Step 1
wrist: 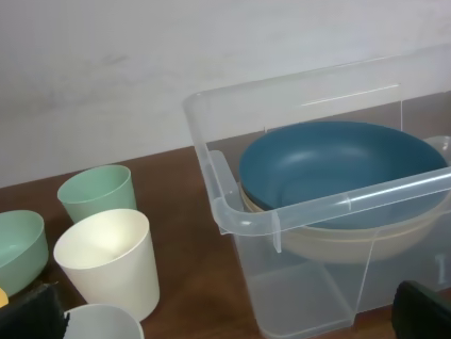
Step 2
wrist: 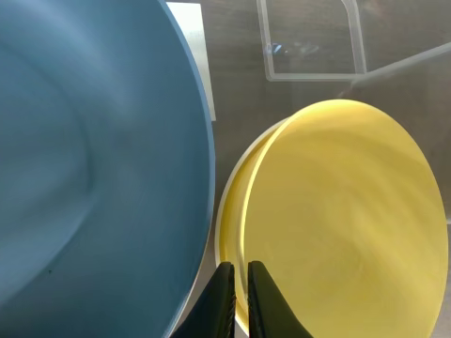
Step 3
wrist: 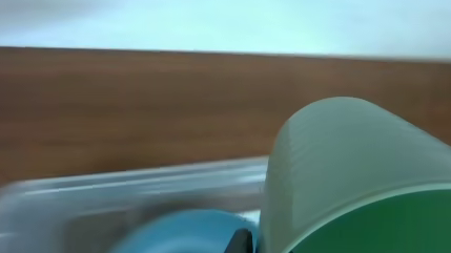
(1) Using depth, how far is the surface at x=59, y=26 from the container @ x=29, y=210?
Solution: 199 millimetres
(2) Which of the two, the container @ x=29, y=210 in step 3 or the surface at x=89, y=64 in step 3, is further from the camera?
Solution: the surface at x=89, y=64 in step 3
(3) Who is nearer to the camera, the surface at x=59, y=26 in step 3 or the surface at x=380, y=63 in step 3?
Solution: the surface at x=59, y=26 in step 3
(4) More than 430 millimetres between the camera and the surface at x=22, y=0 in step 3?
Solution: nope
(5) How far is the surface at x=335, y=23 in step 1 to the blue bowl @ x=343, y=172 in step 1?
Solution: 308 millimetres
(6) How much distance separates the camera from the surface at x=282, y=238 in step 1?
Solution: 201 millimetres
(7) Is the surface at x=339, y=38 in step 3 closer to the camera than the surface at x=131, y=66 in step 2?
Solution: nope
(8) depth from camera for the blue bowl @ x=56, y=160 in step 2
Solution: 138 millimetres
